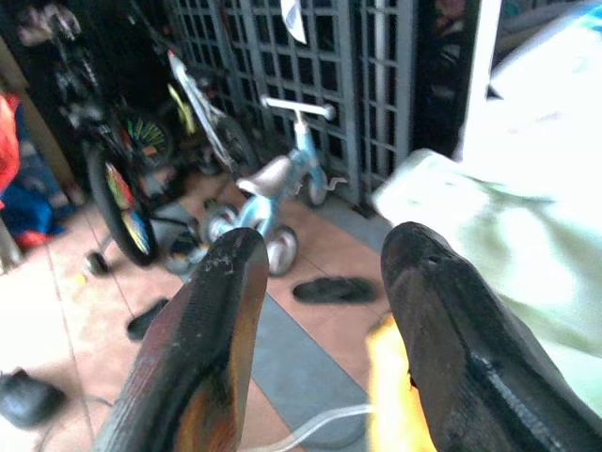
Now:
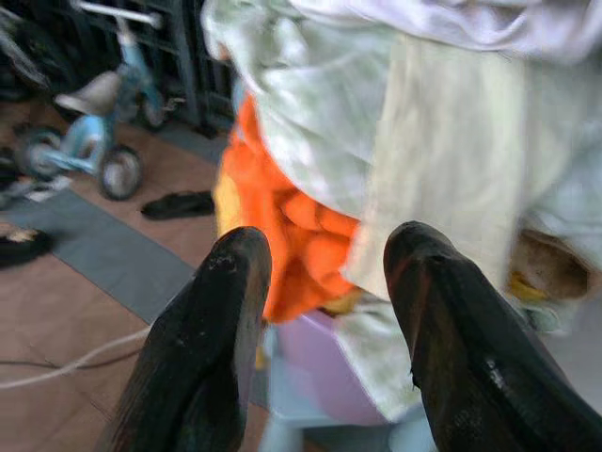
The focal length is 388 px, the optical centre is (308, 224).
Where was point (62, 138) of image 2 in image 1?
[237, 215]
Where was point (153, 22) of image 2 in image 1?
[326, 114]
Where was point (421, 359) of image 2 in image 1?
on the gripper
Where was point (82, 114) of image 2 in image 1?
[254, 195]
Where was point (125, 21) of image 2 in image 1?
[302, 113]
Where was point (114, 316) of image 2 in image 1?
[254, 401]
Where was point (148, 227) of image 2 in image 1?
[297, 309]
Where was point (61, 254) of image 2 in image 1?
hidden
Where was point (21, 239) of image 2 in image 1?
hidden
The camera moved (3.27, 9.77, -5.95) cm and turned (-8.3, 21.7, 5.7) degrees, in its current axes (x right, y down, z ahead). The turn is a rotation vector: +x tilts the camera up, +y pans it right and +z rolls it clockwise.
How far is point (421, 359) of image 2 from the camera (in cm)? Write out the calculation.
Same point in image 1: it moves with the camera, so can't triangulate
Depth by eye ≈ 8.1 cm
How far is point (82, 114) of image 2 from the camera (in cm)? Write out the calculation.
Same point in image 1: (254, 195)
Lens distortion: small
With the camera's turn undone = (254, 195) rotated by (8.3, -21.7, -5.7) degrees = (78, 143)
Parallax in y = 143 − 114 = 29 px
Pixels from centre = 143 − 224 = -81 px
Depth = (focal length × move down − pixels from centre × move ahead) / parallax = (388 × 9.77 − (-81) × (-5.95)) / 29 = (3790.76 − 481.95) / 29 = 3308.81 / 29 = 114.1 cm
